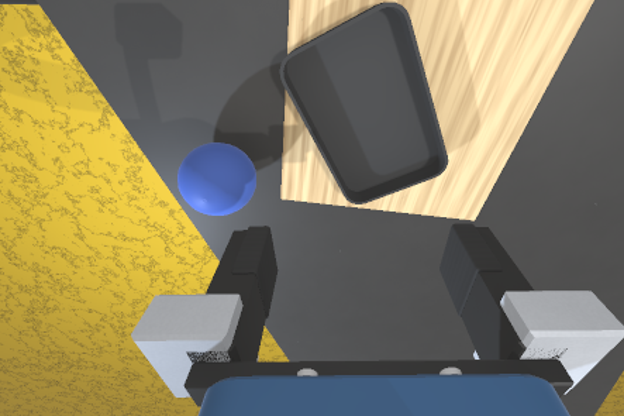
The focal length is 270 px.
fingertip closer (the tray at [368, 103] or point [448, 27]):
The tray.
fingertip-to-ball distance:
6.0 in.
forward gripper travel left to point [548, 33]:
6.5 in.
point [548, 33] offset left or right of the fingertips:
Right by 6.3 in.
